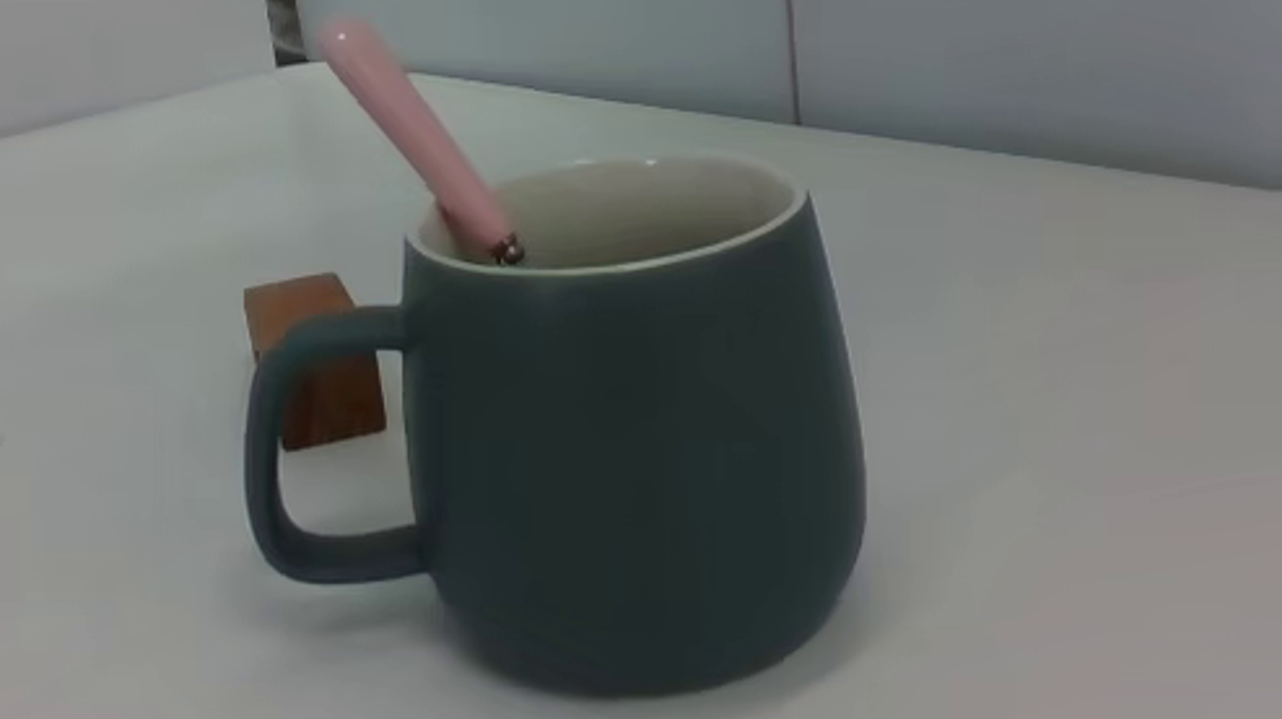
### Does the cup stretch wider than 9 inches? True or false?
false

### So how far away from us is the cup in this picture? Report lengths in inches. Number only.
11.0

